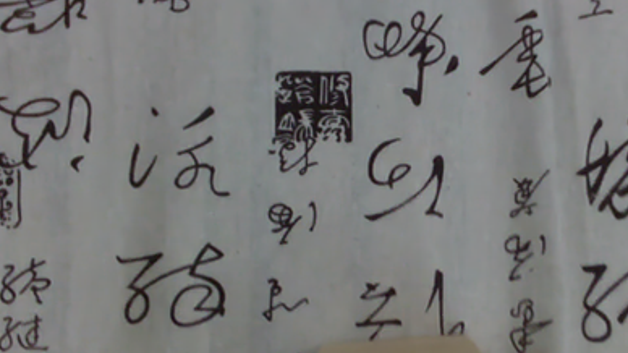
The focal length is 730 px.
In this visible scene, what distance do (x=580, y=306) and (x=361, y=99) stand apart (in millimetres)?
122

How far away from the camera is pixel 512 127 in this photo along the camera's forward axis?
289 millimetres

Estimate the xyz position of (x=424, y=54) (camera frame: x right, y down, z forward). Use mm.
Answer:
(44, -49, 292)

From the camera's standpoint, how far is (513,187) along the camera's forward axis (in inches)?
11.33

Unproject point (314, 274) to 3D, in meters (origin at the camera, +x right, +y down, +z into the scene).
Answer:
(0.000, 0.039, 0.293)

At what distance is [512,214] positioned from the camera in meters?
0.287

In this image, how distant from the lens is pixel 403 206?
291 millimetres

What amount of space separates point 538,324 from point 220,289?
0.128 meters

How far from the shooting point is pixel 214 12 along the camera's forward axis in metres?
0.298

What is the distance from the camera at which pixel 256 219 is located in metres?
0.296

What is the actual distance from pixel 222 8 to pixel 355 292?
12.4cm

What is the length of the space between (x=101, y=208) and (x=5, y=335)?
2.45 inches

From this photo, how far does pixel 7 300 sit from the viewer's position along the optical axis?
0.300 meters

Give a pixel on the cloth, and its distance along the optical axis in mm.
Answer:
(390, 106), 293 mm

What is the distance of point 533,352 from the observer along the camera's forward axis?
0.284 meters
